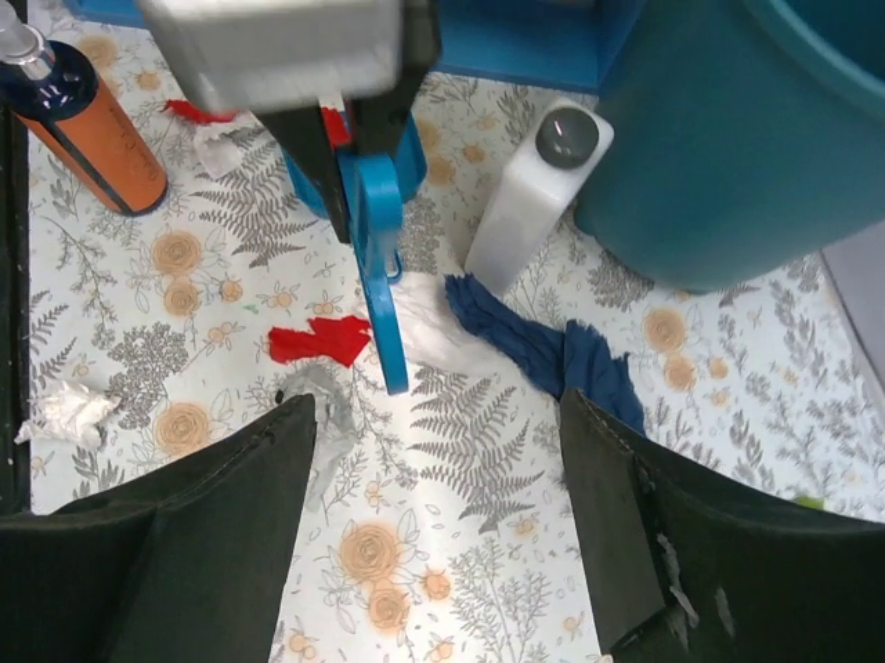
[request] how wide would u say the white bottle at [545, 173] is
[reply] ~43mm
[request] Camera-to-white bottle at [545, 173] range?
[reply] ~324mm
